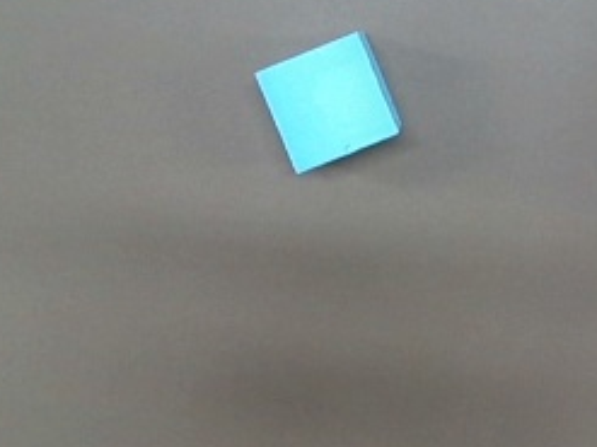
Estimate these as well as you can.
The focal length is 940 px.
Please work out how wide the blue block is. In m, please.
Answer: About 0.063 meters, judging by the image.
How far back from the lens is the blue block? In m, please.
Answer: 0.520 meters from the camera.
